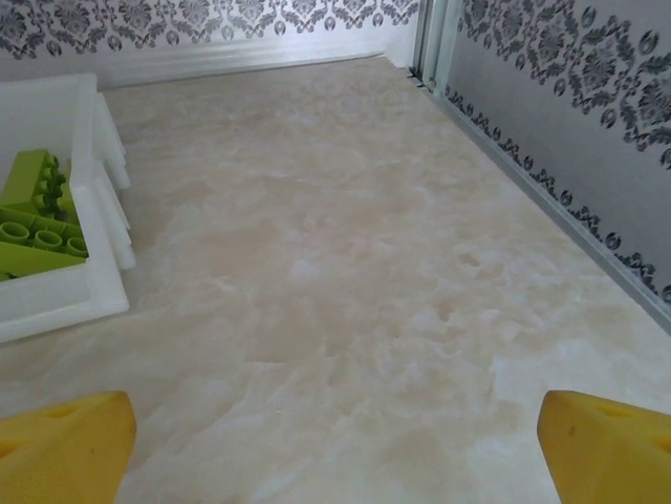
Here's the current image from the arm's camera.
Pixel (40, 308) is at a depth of 20.0 centimetres.
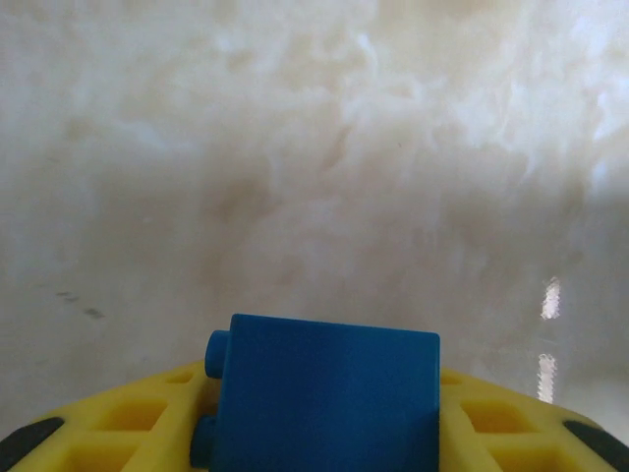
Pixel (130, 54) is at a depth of 18.0 centimetres.
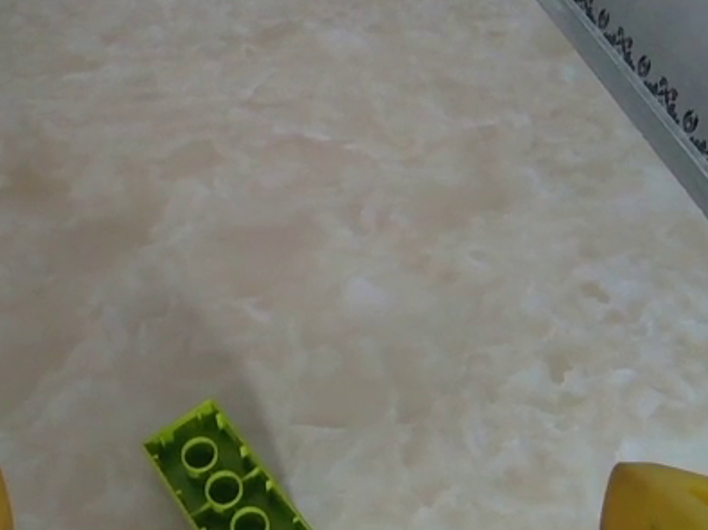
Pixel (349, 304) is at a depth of 32.7 centimetres.
